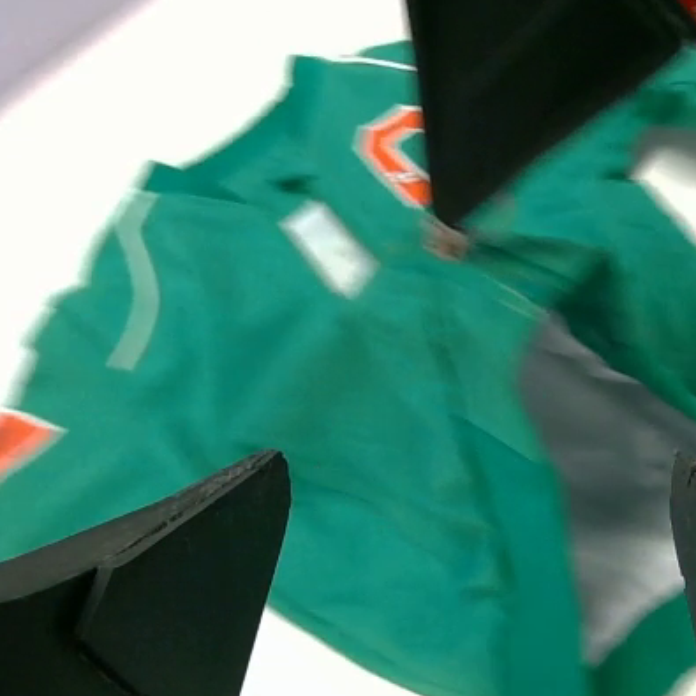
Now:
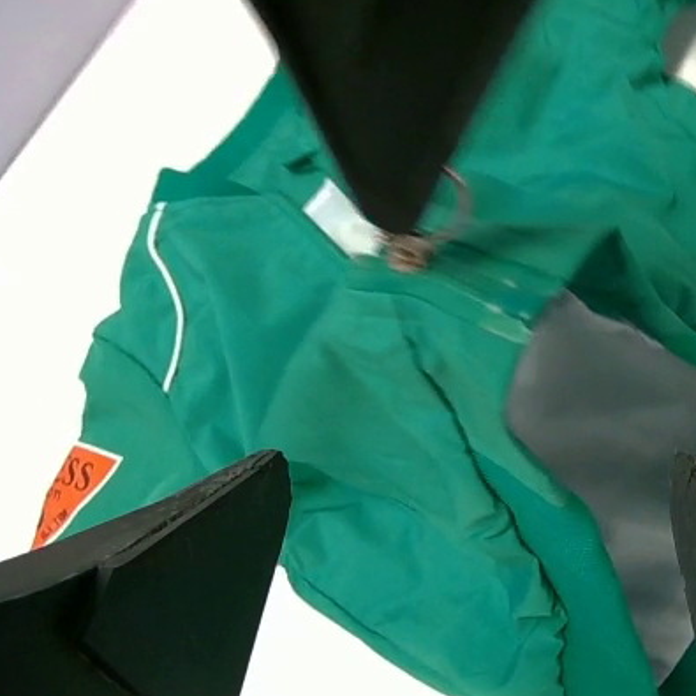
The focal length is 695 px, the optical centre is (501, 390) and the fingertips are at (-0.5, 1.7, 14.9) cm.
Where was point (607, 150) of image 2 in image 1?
[577, 224]
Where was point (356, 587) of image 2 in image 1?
[300, 571]
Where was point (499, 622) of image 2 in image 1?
[449, 605]
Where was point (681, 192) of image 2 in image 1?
[635, 266]
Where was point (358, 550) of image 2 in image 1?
[308, 540]
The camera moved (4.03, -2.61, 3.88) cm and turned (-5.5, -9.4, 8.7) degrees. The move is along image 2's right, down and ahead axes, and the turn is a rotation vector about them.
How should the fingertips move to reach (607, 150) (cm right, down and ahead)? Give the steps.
Match in image 1: (577, 224)
Lens distortion: small
Corrected for the turn = (577, 224) rotated by (5.5, 9.4, -8.7) degrees = (666, 126)
Shift in x = 666 - 607 = 59 px
Pixels from centre = 666 - 501 = 165 px
Depth = (focal length * move right - pixels from centre * move ahead) / shift = (695 * 4.03 - 165 * 3.88) / 59 = (2800.85 - 640.2) / 59 = 2160.65 / 59 = 36.6 cm
Right of the camera = (x - centre x) * depth / focal length = (607 - 501) * 36.6 / 695 = 5.6 cm
Down from the camera = (y - centre y) * depth / focal length = (150 - 390) * 36.6 / 695 = -12.6 cm
From the fingertips = (right, down, depth) - fingertips = (5.6, -12.6, 36.6) - (-0.5, 1.7, 14.9) = (6.1, -14.3, 21.7) cm
Is that point where the fingertips would close? no
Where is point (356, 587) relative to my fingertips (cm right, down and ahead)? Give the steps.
Match in image 1: (300, 571)
Lens distortion: small
Corrected for the turn = (300, 571) rotated by (5.5, 9.4, -8.7) degrees = (444, 515)
Shift in x = 444 - 356 = 88 px
Pixels from centre = 444 - 501 = -57 px
Depth = (focal length * move right - pixels from centre * move ahead) / shift = (695 * 4.03 - (-57) * 3.88) / 88 = (2800.85 - (-221.16)) / 88 = 3022.01 / 88 = 34.3 cm
Right of the camera = (x - centre x) * depth / focal length = (356 - 501) * 34.3 / 695 = -7.2 cm
Down from the camera = (y - centre y) * depth / focal length = (587 - 390) * 34.3 / 695 = 9.7 cm
From the fingertips = (right, down, depth) - fingertips = (-7.2, 9.7, 34.3) - (-0.5, 1.7, 14.9) = (-6.7, 8.0, 19.4) cm
Is that point where the fingertips would close? no
